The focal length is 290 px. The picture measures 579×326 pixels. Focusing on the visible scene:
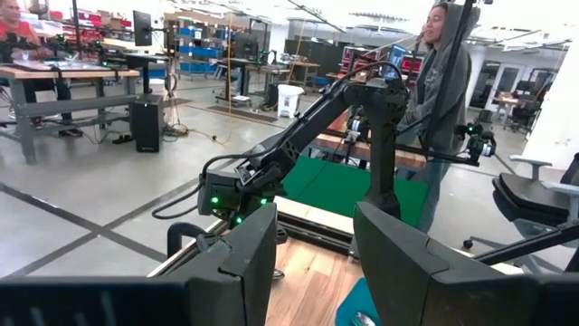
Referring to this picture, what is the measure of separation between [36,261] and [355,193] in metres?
1.886

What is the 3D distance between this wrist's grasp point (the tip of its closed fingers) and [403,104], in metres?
0.483

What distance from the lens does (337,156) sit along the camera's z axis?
1.794 metres

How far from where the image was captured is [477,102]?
465.4 cm

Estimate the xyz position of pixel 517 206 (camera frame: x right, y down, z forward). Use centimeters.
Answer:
(137.6, 24.6, 175.8)

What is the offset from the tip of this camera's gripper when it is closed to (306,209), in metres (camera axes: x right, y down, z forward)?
(0.034, 0.111, 0.757)

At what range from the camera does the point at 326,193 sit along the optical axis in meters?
1.767

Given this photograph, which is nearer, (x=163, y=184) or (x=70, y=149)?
(x=163, y=184)

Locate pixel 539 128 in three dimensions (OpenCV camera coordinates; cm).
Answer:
(291.1, -43.6, 339.3)

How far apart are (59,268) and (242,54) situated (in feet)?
14.678

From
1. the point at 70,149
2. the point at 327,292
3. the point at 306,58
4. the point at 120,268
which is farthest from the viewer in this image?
the point at 306,58

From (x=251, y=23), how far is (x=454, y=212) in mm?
4439

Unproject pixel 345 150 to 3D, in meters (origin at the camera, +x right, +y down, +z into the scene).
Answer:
(0.315, -0.086, 1.720)

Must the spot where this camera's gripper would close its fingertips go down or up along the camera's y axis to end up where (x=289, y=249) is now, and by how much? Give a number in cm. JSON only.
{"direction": "down", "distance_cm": 18.2}

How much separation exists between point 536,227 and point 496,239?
0.785m

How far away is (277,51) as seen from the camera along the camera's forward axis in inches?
208.48

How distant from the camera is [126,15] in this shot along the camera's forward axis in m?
4.269

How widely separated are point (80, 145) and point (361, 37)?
4329 millimetres

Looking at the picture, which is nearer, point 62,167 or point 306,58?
point 62,167

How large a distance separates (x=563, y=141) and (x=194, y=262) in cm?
442.0

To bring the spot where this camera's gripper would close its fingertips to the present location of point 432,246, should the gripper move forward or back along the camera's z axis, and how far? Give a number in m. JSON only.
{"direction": "back", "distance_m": 0.039}

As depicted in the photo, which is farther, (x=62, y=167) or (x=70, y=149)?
(x=70, y=149)

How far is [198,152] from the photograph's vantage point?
363.3 centimetres

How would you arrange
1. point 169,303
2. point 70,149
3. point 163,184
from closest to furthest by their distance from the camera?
1. point 169,303
2. point 163,184
3. point 70,149

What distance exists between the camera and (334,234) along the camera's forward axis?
75.5 cm

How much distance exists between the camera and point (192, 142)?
392.5 centimetres

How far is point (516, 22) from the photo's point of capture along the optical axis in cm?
403.8
